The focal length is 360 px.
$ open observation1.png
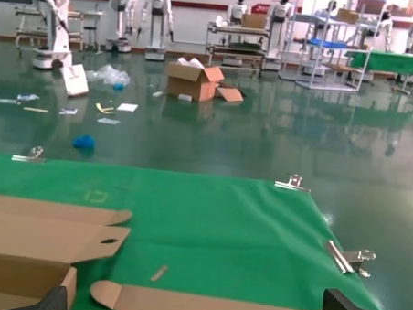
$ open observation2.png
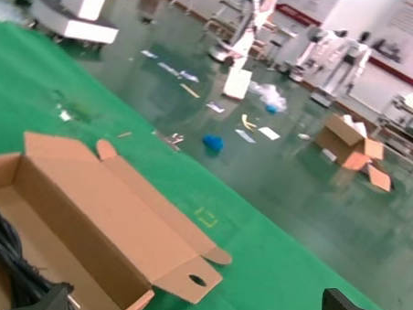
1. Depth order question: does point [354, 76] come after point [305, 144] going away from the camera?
yes
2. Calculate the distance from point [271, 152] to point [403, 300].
1.57 m
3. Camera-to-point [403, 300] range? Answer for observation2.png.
2.59 m
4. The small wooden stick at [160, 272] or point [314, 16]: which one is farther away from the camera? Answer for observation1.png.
point [314, 16]
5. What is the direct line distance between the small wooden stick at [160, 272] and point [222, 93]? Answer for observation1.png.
4.28 m
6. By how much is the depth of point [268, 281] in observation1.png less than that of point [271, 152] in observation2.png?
3.04 m
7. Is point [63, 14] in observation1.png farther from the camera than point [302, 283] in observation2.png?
yes
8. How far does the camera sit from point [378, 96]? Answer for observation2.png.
6.18 m
